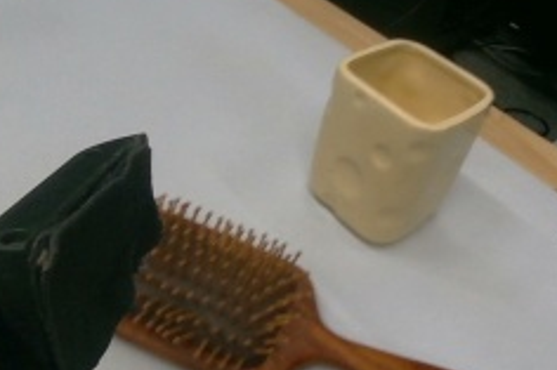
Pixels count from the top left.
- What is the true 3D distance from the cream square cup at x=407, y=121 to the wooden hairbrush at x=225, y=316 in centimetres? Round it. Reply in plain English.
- The cream square cup at x=407, y=121 and the wooden hairbrush at x=225, y=316 are 14 centimeters apart.
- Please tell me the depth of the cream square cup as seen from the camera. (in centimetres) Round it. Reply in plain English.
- From the viewpoint of this photo, the cream square cup is 29 centimeters away.
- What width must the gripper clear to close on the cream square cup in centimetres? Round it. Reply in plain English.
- The cream square cup has a width of 10 centimeters.
